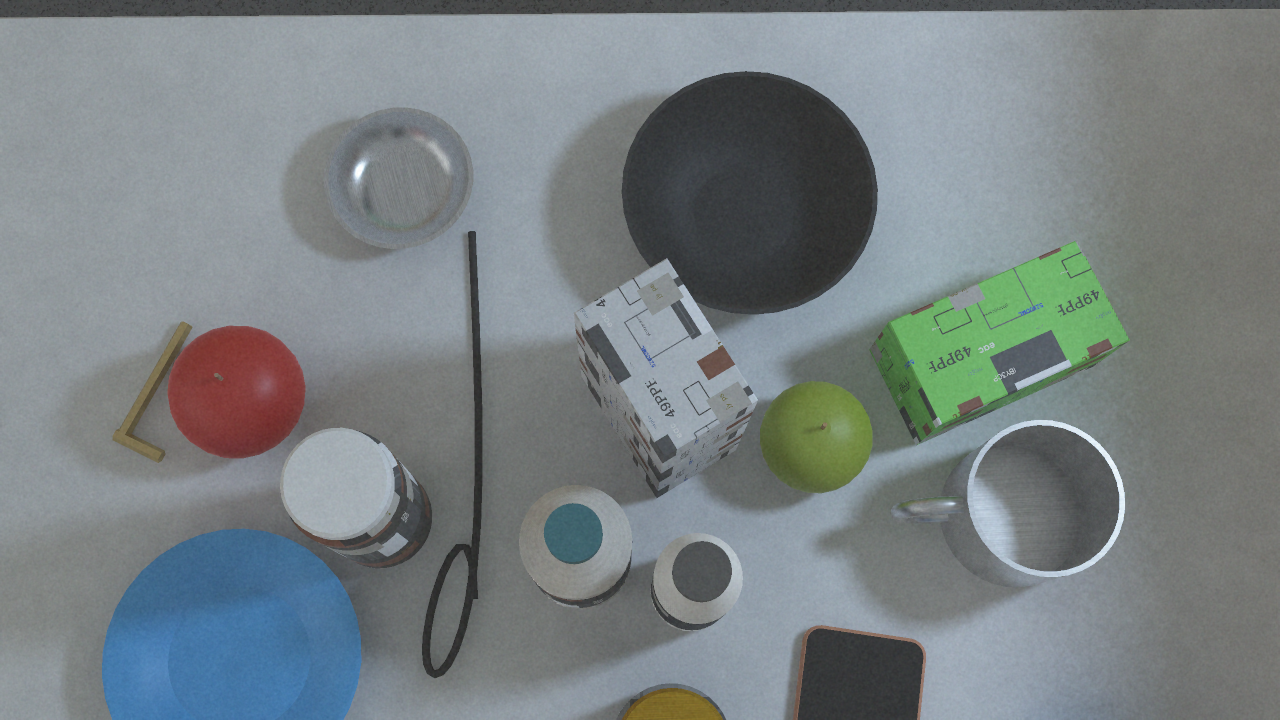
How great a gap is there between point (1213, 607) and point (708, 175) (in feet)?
1.324

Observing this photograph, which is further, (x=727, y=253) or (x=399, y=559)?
(x=727, y=253)

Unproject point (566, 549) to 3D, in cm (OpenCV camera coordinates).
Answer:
(-3.7, 9.6, 75.8)

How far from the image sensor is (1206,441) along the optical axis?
91.3 cm

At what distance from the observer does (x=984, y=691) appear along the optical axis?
87.8 cm

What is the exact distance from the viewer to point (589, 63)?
0.965 m

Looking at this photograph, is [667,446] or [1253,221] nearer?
[667,446]

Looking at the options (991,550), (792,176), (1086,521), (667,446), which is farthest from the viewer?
(792,176)

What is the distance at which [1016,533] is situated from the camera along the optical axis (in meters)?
0.895

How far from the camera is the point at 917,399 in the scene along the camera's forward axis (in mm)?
864

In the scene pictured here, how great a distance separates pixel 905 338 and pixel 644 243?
0.166 meters

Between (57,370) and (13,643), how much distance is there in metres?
0.165

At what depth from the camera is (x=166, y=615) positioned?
87.4 centimetres

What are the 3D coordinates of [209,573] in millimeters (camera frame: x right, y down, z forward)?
(-254, 126, 878)

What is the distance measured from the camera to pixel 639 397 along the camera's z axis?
0.757 m

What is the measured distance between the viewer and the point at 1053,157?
3.129 feet

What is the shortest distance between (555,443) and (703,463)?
3.77 inches
